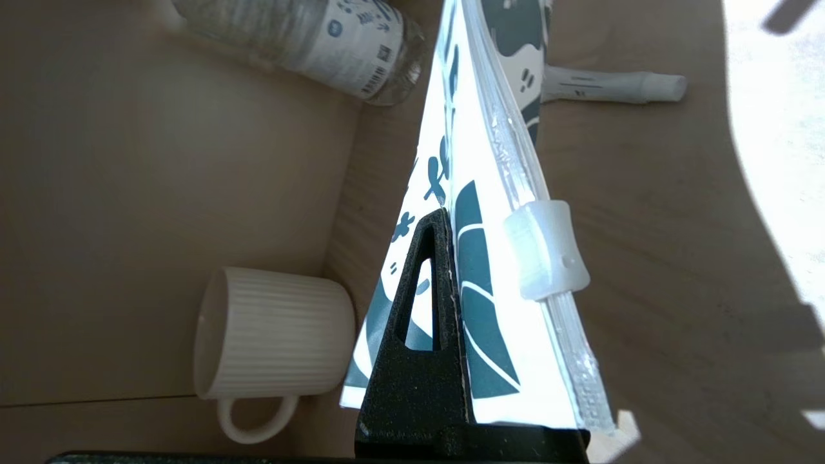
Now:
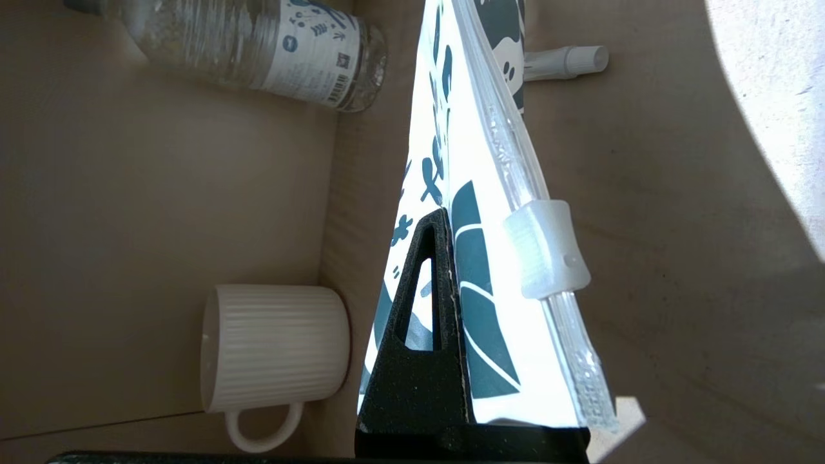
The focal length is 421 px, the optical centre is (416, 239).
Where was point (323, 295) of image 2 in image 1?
[328, 288]
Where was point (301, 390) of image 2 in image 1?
[299, 384]
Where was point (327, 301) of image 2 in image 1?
[332, 295]
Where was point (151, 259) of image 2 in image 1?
[154, 232]
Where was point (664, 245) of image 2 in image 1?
[730, 281]
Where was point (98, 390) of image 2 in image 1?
[81, 364]
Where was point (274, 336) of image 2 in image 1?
[280, 326]
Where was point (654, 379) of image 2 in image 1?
[708, 413]
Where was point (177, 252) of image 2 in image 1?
[182, 228]
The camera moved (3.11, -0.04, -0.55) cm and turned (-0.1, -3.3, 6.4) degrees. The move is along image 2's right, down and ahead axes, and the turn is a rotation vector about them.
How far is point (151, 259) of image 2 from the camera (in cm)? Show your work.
Same point in image 1: (154, 232)
Lens distortion: small
Corrected for the turn = (154, 232) rotated by (0.1, 3.3, -6.4) degrees = (187, 258)
Parallax in x = 187 - 151 = 36 px
Pixels from centre = 187 - 416 = -229 px
Depth = (focal length × move right - pixels from centre × move ahead) / parallax = (421 × 3.11 - (-229) × (-0.55)) / 36 = (1309.31 - 125.95) / 36 = 1183.36 / 36 = 32.9 cm
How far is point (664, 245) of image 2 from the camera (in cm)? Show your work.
Same point in image 1: (730, 281)
Lens distortion: small
Corrected for the turn = (730, 281) rotated by (0.1, 3.3, -6.4) degrees = (772, 244)
Parallax in x = 772 - 664 = 108 px
Pixels from centre = 772 - 416 = 356 px
Depth = (focal length × move right - pixels from centre × move ahead) / parallax = (421 × 3.11 - 356 × (-0.55)) / 108 = (1309.31 - (-195.8)) / 108 = 1505.11 / 108 = 13.9 cm
